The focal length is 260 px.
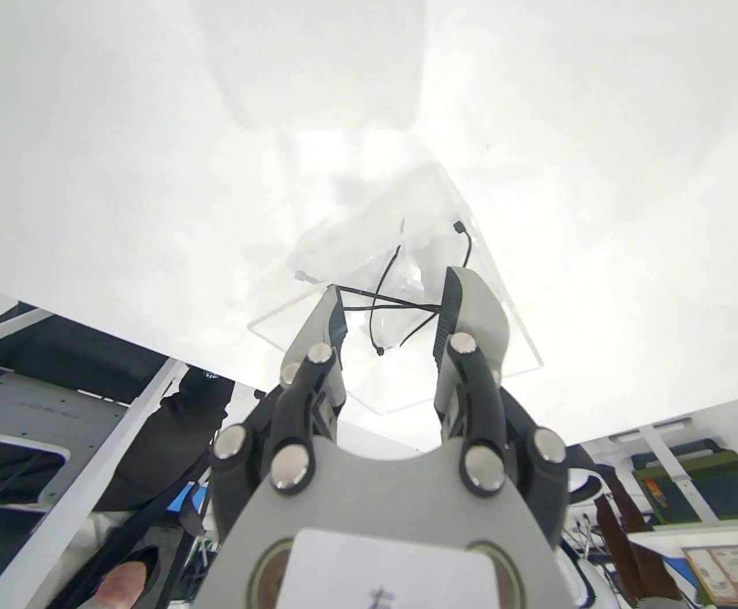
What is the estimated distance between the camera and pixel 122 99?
92 millimetres

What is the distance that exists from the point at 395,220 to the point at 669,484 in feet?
9.881

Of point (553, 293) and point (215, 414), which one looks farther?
point (215, 414)

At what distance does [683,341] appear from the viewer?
0.567 feet

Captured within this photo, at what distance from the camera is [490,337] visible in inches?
3.43

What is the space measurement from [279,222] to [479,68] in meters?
0.100

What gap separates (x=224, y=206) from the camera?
0.117 metres

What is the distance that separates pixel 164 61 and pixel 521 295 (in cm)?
18.3

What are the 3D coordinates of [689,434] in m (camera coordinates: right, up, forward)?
(2.052, -1.029, 1.761)

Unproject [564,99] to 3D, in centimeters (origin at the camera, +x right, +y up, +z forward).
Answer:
(6.1, 6.5, 9.0)

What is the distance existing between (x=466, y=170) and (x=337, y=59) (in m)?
0.060

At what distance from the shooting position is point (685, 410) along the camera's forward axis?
9.15 inches

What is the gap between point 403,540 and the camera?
4.8cm

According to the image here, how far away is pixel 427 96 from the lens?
0.296 feet

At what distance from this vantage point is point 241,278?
0.471ft

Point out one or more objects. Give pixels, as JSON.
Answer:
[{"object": "clear tray", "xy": [392, 381]}, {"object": "black zip ties", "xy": [392, 300]}]

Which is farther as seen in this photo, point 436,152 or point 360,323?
point 360,323

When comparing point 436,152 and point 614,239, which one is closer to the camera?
point 436,152
